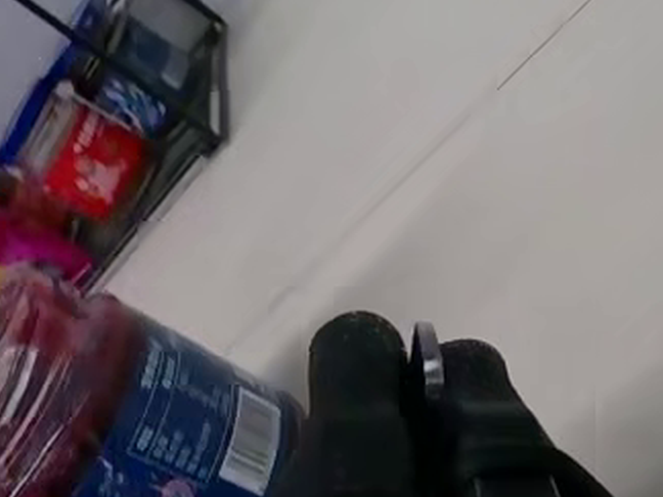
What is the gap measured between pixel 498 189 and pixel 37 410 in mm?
123

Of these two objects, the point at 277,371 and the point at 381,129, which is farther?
the point at 381,129

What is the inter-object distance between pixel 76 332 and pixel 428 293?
0.087 m

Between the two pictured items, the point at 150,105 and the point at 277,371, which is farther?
the point at 150,105

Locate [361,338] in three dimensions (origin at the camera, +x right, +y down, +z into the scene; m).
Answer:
(0.004, 0.011, 0.095)

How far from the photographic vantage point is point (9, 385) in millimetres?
166

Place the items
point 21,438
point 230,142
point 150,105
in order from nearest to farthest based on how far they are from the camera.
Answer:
point 21,438, point 230,142, point 150,105

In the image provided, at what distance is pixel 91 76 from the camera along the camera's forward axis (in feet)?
1.570

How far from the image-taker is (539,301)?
17.3 centimetres

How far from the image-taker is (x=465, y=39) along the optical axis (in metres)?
0.272

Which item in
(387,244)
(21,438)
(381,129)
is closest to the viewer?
(21,438)

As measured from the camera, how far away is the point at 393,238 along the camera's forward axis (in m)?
0.236

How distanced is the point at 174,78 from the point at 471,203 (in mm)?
318

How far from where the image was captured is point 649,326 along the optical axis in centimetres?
14.6

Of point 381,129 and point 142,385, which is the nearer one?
point 142,385

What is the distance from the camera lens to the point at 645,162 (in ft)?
0.565

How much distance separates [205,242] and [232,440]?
0.187 m

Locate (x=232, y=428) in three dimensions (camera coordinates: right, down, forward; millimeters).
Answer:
(-24, 43, 190)

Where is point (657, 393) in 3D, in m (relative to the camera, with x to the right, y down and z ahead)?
(0.056, 0.025, 0.136)

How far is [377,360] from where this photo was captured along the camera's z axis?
89 mm

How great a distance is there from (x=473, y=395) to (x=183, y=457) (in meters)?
0.115

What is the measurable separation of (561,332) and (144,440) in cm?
9.3

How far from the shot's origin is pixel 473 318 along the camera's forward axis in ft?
0.611
